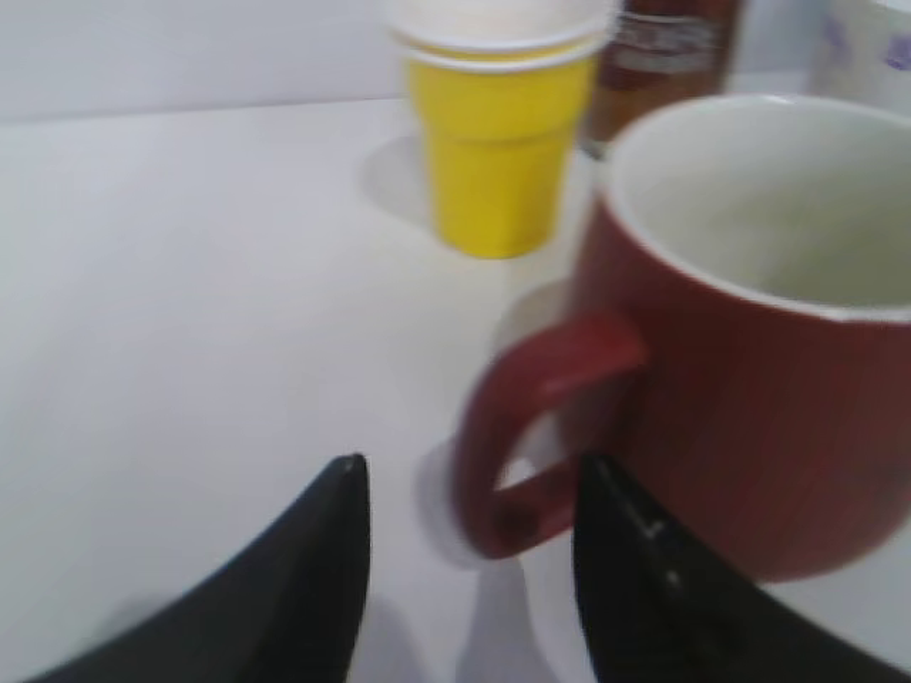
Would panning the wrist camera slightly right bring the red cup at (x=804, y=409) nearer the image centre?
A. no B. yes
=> B
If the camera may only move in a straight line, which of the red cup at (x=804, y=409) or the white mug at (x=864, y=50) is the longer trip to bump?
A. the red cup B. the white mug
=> B
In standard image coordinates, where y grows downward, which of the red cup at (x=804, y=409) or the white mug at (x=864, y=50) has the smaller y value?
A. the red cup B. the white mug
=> B
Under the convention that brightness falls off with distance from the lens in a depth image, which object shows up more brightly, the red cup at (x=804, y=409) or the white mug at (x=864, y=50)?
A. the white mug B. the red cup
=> B
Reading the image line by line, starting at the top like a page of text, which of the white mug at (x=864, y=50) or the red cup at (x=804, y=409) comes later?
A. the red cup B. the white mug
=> A
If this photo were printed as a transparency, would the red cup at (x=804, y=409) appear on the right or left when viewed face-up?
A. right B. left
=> A
